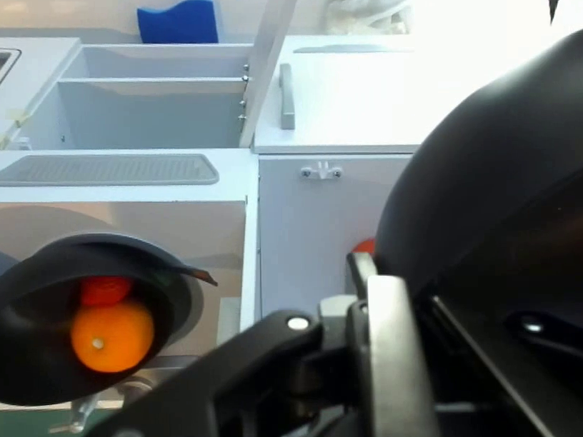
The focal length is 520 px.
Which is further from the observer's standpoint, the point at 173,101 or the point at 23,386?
the point at 173,101

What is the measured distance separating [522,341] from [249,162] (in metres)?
0.38

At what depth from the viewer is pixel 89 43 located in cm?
78.7

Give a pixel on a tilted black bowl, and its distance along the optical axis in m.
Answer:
[28,344], 0.468 m

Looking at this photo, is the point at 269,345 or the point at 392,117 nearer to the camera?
the point at 269,345

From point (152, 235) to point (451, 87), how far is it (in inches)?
14.87

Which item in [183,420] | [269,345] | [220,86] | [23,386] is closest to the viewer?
[183,420]

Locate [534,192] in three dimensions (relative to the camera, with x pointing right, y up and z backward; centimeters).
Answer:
(5.0, 0.5, -11.0)

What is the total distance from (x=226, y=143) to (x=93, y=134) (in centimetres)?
17.0

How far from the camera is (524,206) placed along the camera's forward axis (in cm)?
11.1

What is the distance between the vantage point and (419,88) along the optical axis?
0.60 metres

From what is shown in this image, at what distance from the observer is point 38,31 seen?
0.77m

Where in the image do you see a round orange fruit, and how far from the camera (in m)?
(113, 335), 0.463 m

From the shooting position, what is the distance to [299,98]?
1.881ft

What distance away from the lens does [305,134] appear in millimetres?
512

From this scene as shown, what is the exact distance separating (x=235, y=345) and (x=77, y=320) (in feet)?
1.34

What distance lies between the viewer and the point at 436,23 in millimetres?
750

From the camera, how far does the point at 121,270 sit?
0.41 meters

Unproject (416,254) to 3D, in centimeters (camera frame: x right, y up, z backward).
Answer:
(3.1, -0.9, -13.2)
